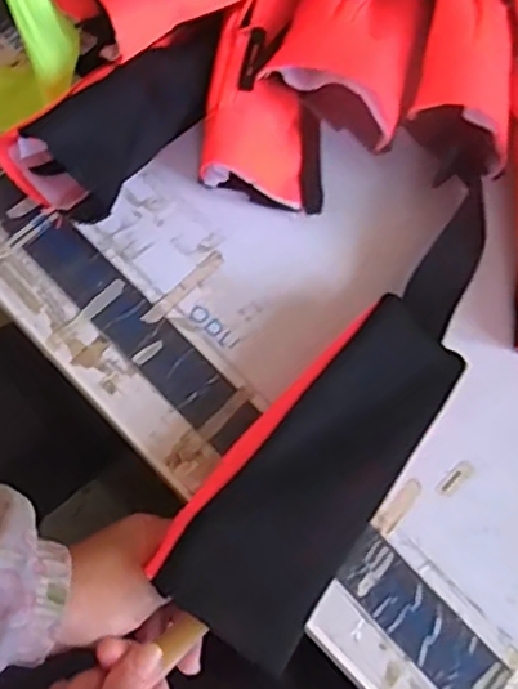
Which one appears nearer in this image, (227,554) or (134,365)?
(227,554)

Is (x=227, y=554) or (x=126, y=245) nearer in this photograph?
(x=227, y=554)

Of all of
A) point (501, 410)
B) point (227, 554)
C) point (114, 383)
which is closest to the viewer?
point (227, 554)

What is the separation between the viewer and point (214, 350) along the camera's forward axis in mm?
499

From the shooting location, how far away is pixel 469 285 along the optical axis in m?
0.536

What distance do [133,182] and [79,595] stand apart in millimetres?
276

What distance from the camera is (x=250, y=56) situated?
0.496 meters

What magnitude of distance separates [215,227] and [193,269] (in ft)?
0.120

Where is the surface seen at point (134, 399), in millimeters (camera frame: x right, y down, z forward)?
(-81, 35, 478)

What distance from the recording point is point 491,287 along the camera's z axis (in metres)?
0.540

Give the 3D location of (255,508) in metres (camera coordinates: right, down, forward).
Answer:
(-0.005, 0.089, 0.428)

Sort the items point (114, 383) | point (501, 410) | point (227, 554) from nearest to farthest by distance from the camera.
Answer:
point (227, 554), point (114, 383), point (501, 410)

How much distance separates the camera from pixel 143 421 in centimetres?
47.5

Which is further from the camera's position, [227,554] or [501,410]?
[501,410]

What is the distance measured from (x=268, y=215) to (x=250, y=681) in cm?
32.2

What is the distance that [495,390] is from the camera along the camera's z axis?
52.8cm

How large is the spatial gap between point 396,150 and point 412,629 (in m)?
0.318

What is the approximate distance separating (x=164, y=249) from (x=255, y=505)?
0.188 meters

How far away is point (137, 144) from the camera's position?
1.575 ft

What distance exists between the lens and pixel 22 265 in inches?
19.15

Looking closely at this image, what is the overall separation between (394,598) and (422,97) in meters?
0.309

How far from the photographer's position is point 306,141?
21.41 inches

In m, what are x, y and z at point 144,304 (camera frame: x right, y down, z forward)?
(-0.078, -0.028, 0.496)
